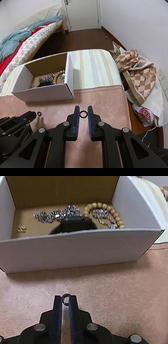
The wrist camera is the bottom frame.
So how far away from us is the box seen at x=63, y=253 in this picture (cm)?
Answer: ~13.7cm
So how far away from us is the spot at x=49, y=241 in this picture (cm)?
Answer: ~11.3cm
So how far away from us is the spot at x=49, y=210 in this picture (cm)?
Answer: ~21.1cm
So how far away from us is the spot at x=133, y=332 in this picture (cm)?
Answer: ~14.8cm
So how far away from us is the spot at x=3, y=303 in this picture (cm)?
Answer: ~14.1cm
So how far away from us is the spot at x=13, y=222 in this picture (cm)?
Answer: ~19.2cm
I'd like the distance from the camera to the spot at x=165, y=300. [cm]
Answer: ~17.1cm
What distance separates the box seen at x=63, y=253 from the spot at x=133, y=332 (cm)?
Answer: ~12.3cm
